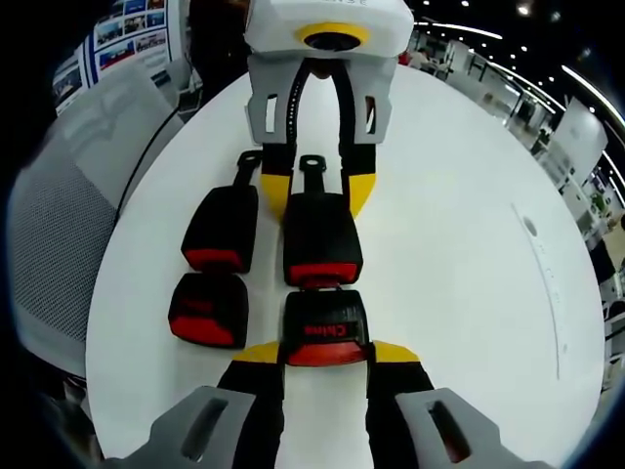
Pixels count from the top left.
the depth at point 197,179? Measure in cm. Round it.
=> 21
the depth at point 431,351? Measure in cm. Round it.
=> 13
the depth at point 440,309? Measure in cm. Round it.
=> 15
the depth at point 145,256? Measure in cm. Round it.
=> 15
the depth at point 160,365? Measure in cm. Round it.
=> 11
the depth at point 493,291? Measure in cm. Round it.
=> 16
